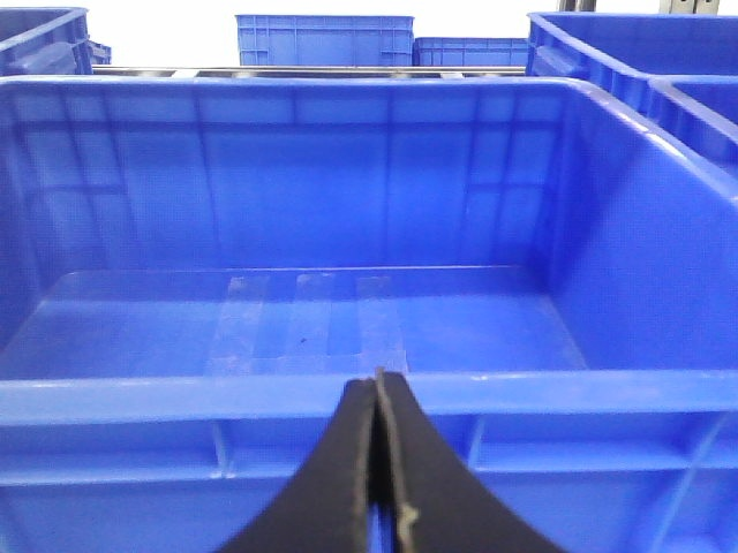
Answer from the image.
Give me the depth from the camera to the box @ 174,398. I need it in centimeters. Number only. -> 14.8
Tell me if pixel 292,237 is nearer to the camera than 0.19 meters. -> No
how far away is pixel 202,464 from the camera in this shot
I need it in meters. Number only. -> 0.170
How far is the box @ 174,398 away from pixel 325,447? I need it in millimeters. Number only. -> 77
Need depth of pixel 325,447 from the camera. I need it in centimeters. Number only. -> 8.6
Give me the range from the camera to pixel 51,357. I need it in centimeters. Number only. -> 37.7
